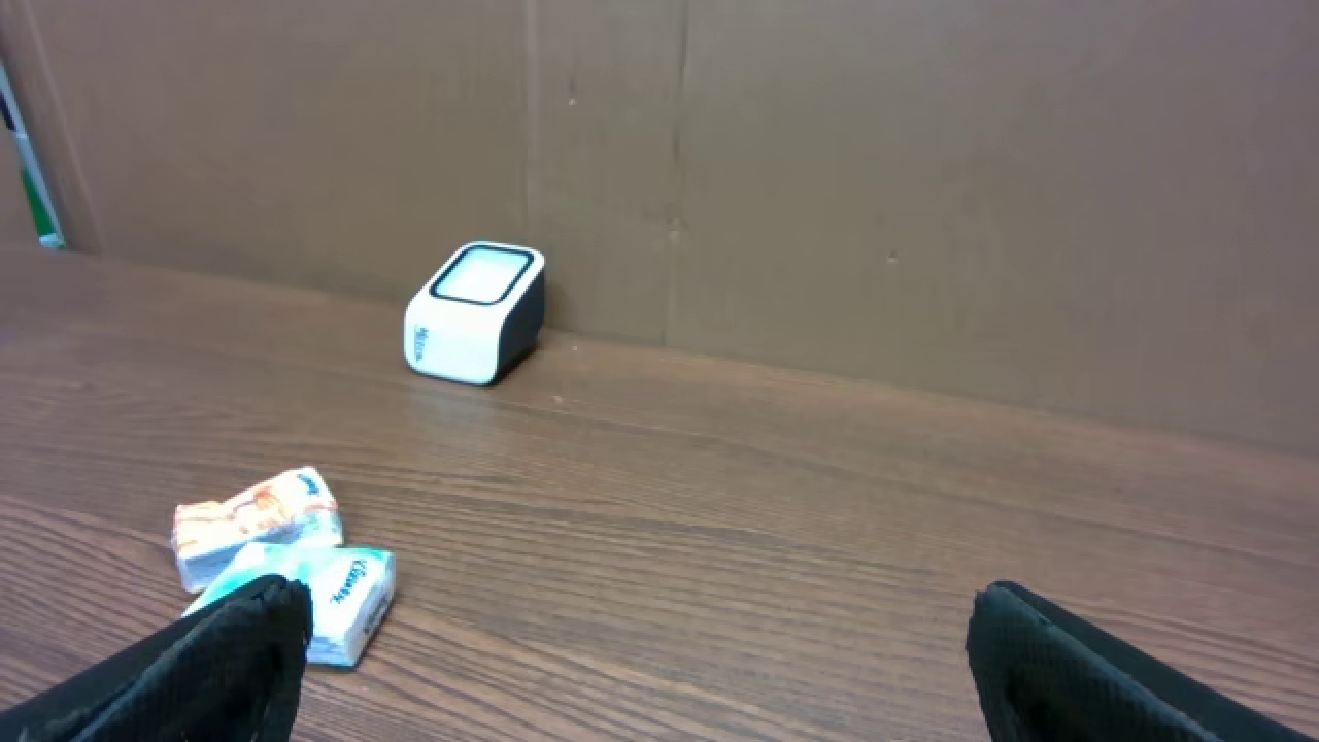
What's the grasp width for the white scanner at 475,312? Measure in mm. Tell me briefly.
The white scanner at 475,312 is roughly 114 millimetres across.
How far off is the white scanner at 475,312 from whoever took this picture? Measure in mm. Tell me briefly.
From the viewpoint of this photo, the white scanner at 475,312 is 545 millimetres away.
